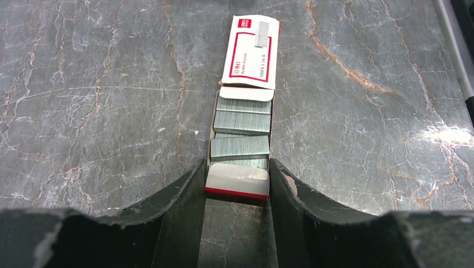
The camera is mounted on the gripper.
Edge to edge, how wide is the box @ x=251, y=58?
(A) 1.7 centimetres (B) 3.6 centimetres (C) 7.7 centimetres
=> (B) 3.6 centimetres
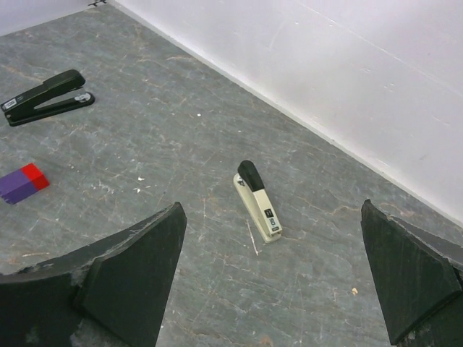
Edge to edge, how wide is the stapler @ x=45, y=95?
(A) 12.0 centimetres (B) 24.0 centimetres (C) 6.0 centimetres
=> (C) 6.0 centimetres
